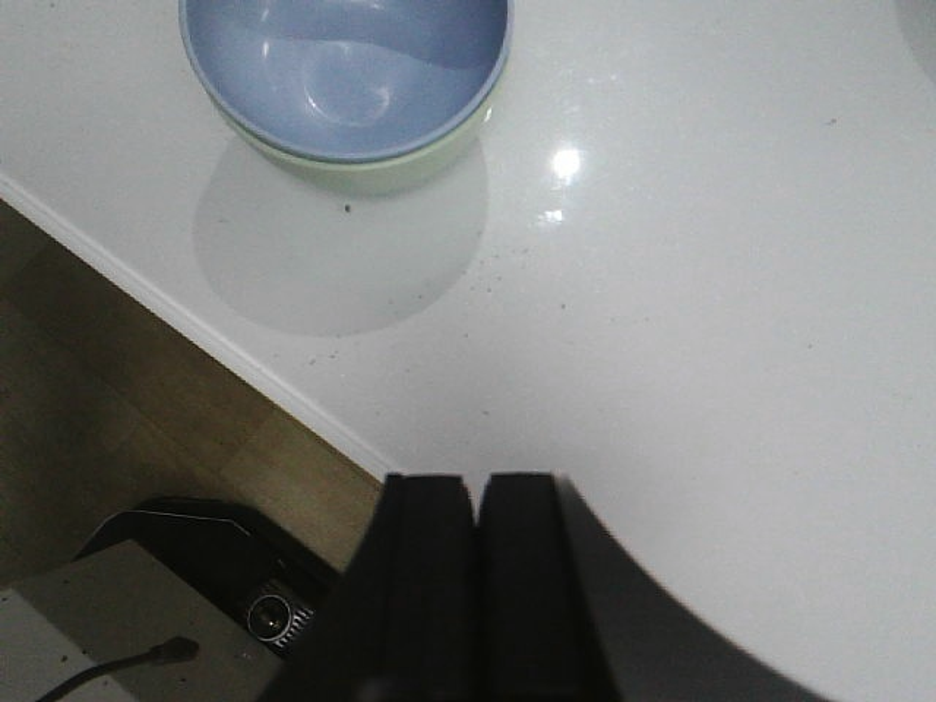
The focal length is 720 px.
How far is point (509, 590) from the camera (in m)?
0.086
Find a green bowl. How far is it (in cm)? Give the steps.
Location: (383, 164)
Edge pixels: (209, 95), (489, 95)
Apparent span = 489 − 209 = 280 px
Real span ≈ 11.3 cm
Depth = focal length × real span ÷ apparent span = 720 × 11.3 ÷ 280 = 29.1 cm
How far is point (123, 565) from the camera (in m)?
0.812
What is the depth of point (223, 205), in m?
0.351
